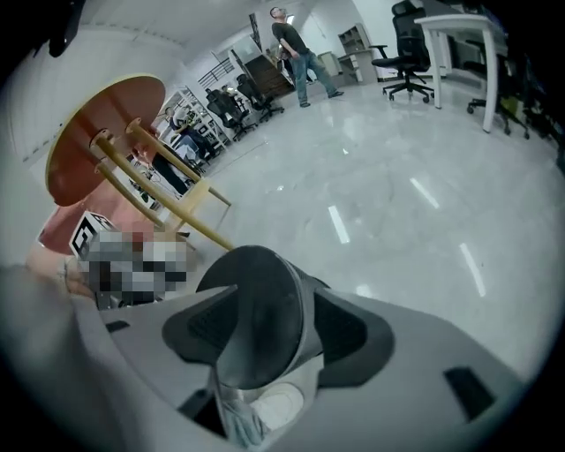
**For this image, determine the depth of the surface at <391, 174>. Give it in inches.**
approx. 16.1 in

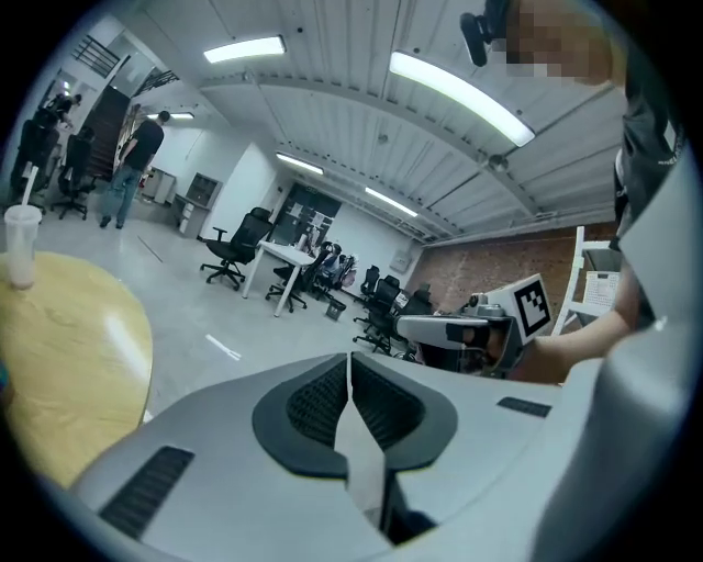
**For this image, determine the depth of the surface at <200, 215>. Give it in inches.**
approx. 94.8 in

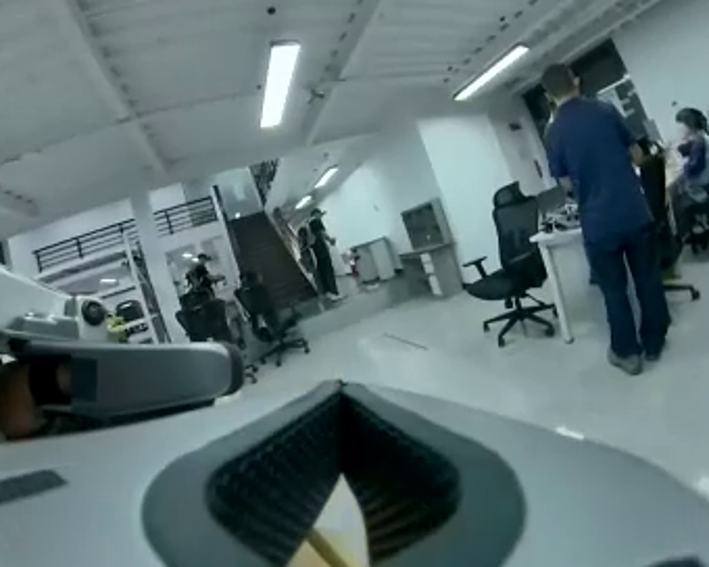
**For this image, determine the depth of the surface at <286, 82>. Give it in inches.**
approx. 79.4 in

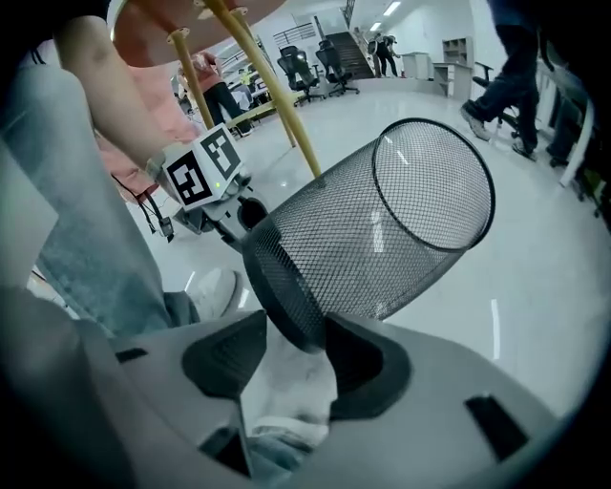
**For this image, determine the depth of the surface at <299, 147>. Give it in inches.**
approx. 29.0 in

